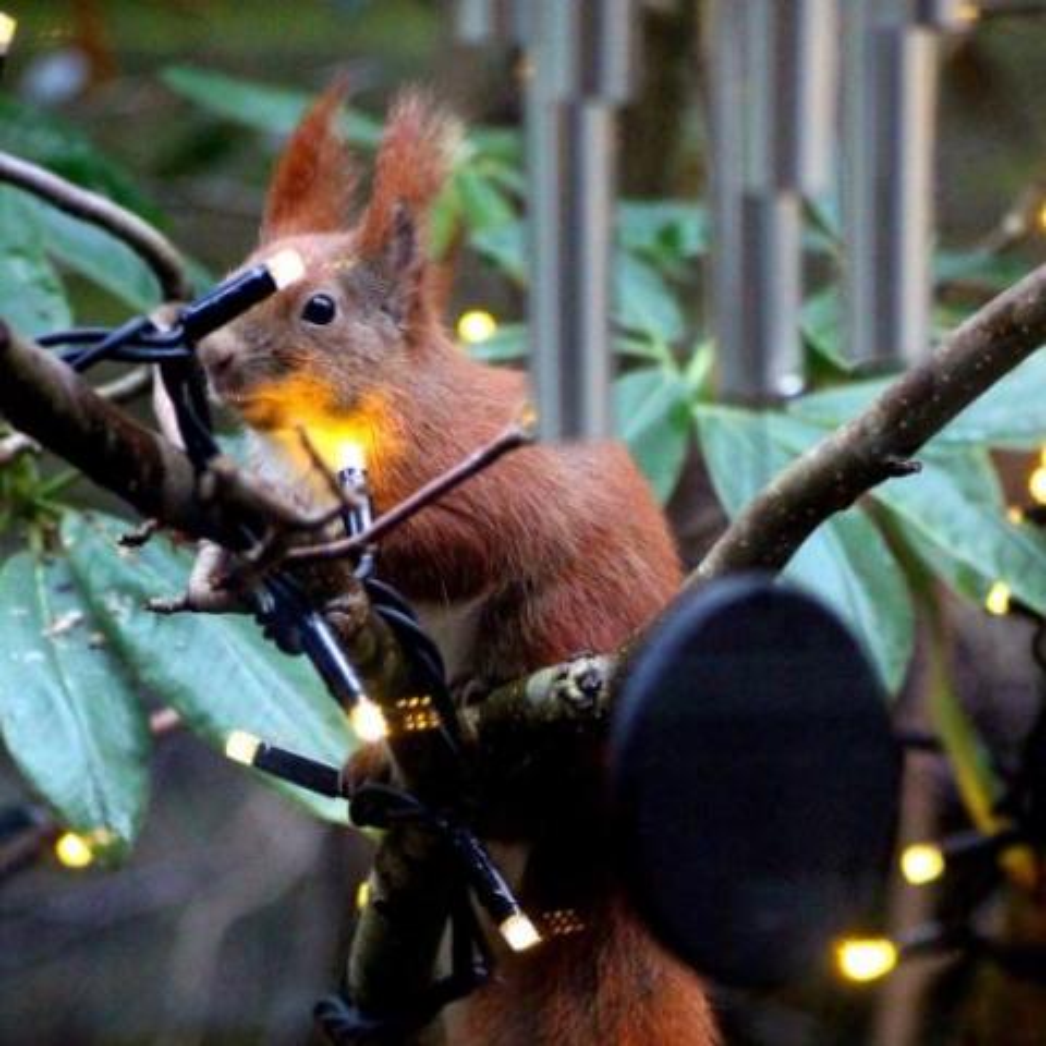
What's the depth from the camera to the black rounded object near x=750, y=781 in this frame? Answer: 0.827 m
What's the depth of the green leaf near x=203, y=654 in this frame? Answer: 1.084 m
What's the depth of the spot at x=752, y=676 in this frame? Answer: 0.811 m
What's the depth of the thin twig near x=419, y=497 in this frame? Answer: 0.825 m
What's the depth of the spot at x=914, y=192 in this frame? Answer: 0.781 m
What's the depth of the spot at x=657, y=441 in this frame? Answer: 1.191 m
